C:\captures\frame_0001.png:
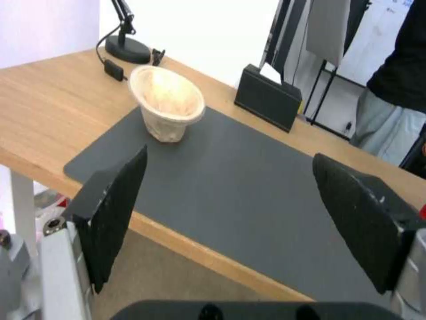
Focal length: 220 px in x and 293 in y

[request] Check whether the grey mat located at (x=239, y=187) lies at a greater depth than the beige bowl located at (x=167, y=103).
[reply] nope
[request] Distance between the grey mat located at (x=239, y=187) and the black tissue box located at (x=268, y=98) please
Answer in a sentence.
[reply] The grey mat located at (x=239, y=187) and the black tissue box located at (x=268, y=98) sit about 33.8 centimeters from each other.
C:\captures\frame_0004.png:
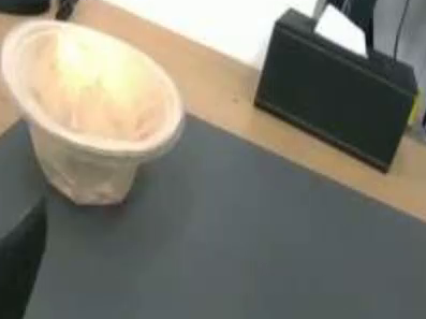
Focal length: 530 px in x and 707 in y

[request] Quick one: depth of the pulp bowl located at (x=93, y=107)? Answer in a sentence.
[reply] Looking through the camera, the pulp bowl located at (x=93, y=107) is about 49.2 centimeters away.
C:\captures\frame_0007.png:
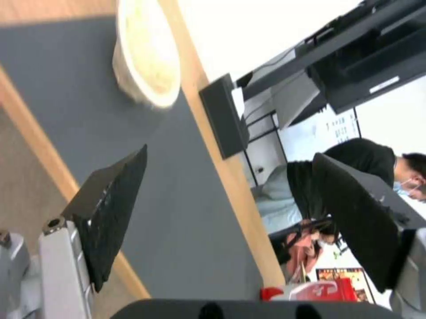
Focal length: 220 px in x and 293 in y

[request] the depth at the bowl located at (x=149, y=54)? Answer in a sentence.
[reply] The depth at the bowl located at (x=149, y=54) is 43.2 centimeters.
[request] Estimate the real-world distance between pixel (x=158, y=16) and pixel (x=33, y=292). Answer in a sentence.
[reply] The real-world distance between pixel (x=158, y=16) and pixel (x=33, y=292) is approximately 43.9 centimeters.
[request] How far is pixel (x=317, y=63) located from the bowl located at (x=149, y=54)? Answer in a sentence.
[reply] Pixel (x=317, y=63) and the bowl located at (x=149, y=54) sit about 77.1 centimeters from each other.
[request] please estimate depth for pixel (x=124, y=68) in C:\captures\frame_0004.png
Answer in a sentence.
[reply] As far as I can tell, pixel (x=124, y=68) in C:\captures\frame_0004.png is 50.5 centimeters from the camera.
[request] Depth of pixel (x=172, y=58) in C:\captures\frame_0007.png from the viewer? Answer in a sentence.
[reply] The distance from the camera to pixel (x=172, y=58) in C:\captures\frame_0007.png is 44.5 centimeters.
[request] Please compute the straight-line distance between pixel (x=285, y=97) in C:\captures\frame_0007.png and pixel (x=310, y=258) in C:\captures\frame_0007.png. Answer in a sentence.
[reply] Taking depth into account, pixel (x=285, y=97) in C:\captures\frame_0007.png and pixel (x=310, y=258) in C:\captures\frame_0007.png are 126.7 centimeters apart.
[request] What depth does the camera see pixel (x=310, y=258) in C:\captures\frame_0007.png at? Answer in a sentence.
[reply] The estimated depth of pixel (x=310, y=258) in C:\captures\frame_0007.png from the camera is 221.3 centimeters.
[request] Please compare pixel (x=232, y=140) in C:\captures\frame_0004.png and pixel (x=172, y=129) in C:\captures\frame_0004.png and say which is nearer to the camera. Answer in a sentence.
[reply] Comparing pixel (x=232, y=140) in C:\captures\frame_0004.png and pixel (x=172, y=129) in C:\captures\frame_0004.png, the smaller distance from the camera belongs to pixel (x=172, y=129) in C:\captures\frame_0004.png.
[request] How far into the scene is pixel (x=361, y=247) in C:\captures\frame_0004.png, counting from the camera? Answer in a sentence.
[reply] The distance between the lens and pixel (x=361, y=247) in C:\captures\frame_0004.png is 51.8 centimeters.
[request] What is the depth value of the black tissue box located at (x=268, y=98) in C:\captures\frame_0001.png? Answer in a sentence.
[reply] The camera is separated from the black tissue box located at (x=268, y=98) in C:\captures\frame_0001.png by 66.3 centimeters.
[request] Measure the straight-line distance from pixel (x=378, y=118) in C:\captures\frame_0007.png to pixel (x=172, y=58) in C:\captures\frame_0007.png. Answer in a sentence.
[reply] Pixel (x=378, y=118) in C:\captures\frame_0007.png and pixel (x=172, y=58) in C:\captures\frame_0007.png are 292.5 centimeters apart.
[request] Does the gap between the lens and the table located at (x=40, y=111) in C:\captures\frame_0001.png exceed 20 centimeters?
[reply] yep
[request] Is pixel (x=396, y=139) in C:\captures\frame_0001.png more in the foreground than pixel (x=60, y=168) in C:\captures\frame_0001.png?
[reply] nope
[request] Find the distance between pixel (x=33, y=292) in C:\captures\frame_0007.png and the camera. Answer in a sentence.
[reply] Seen from the camera, pixel (x=33, y=292) in C:\captures\frame_0007.png lies at a depth of 7.3 centimeters.
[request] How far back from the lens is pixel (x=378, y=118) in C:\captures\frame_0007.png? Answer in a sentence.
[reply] The distance from the camera to pixel (x=378, y=118) in C:\captures\frame_0007.png is 252.0 centimeters.
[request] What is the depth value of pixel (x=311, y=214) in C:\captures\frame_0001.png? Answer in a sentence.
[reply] The z-distance from the camera to pixel (x=311, y=214) in C:\captures\frame_0001.png is 42.0 centimeters.
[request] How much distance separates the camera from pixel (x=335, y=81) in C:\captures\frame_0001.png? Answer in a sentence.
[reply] Looking through the camera, pixel (x=335, y=81) in C:\captures\frame_0001.png is about 255.9 centimeters away.
